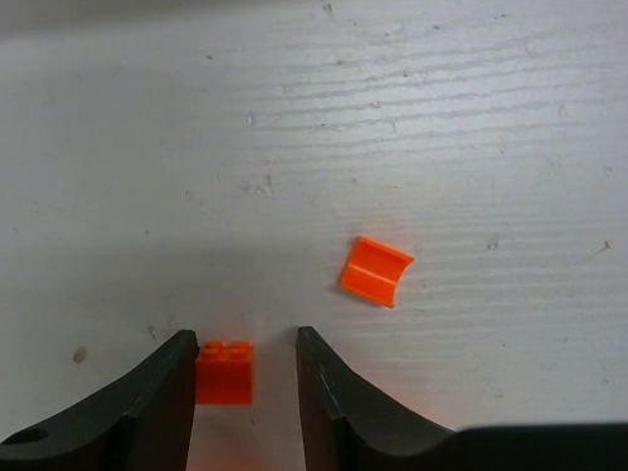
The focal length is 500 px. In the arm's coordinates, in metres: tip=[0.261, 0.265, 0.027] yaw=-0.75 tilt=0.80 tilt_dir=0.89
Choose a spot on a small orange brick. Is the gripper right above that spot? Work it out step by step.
Small orange brick: pixel (223, 371)
Going straight down, the gripper lands at: (247, 337)
Offset right in the picture ~ -0.005 m
Offset up in the picture ~ -0.008 m
Picture right, in the arm's axes = (cos(yaw), sin(yaw)) = (cos(-0.75), sin(-0.75)) = (0.732, -0.682)
Picture up, in the arm's axes = (-sin(yaw), cos(yaw)) = (0.682, 0.732)
Move = offset right * picture right + offset up * picture up = -0.005 * (0.732, -0.682) + (-0.008) * (0.682, 0.732) = (-0.009, -0.002) m
Goal = tip + move = (0.261, 0.265) + (-0.009, -0.002) = (0.252, 0.263) m
Length of the move = sqrt((-0.009)**2 + (-0.002)**2) = 0.009 m
Lined up (within 0.02 m)? 0.009 < 0.02, so yes
